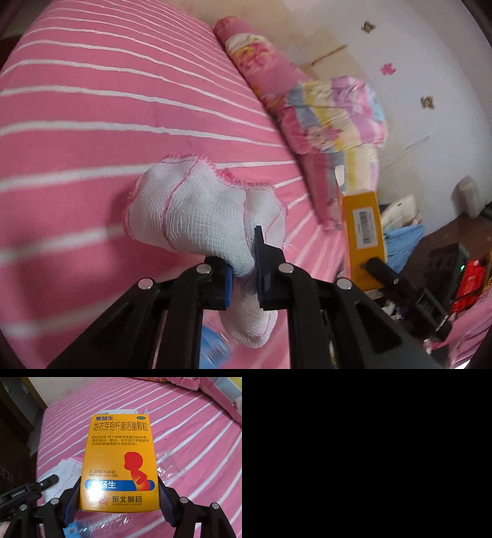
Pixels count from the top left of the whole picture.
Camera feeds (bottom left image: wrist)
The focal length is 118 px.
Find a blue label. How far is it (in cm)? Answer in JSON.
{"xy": [84, 531], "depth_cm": 22.4}
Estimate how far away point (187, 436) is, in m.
0.319
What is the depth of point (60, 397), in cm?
126.2
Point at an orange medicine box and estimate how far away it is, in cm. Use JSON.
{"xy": [118, 463], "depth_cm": 10.3}
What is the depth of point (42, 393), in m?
1.100
